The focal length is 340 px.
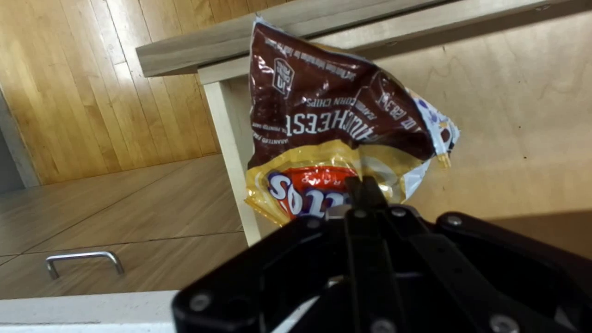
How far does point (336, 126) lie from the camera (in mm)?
160

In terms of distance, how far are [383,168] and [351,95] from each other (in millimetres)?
37

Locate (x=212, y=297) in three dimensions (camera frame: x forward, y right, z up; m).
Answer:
(0.088, -0.022, -0.034)

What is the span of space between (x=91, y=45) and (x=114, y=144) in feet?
1.10

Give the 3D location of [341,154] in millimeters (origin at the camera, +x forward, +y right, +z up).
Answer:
(161, 20, 6)

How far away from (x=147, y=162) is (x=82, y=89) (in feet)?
1.12

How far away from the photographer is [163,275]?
361 millimetres

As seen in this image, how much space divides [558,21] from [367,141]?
0.21 meters

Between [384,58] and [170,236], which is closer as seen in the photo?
[384,58]

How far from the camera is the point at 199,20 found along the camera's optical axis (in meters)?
1.02

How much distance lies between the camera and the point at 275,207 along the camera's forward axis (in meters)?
0.17

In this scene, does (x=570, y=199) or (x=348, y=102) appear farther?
(x=570, y=199)

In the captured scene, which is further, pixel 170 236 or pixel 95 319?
pixel 170 236

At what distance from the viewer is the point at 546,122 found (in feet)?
0.88

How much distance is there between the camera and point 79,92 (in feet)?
3.93

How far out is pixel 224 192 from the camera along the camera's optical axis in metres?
0.66

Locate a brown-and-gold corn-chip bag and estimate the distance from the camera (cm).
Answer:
(318, 107), 15.7 cm

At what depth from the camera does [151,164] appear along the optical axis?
1.19 m
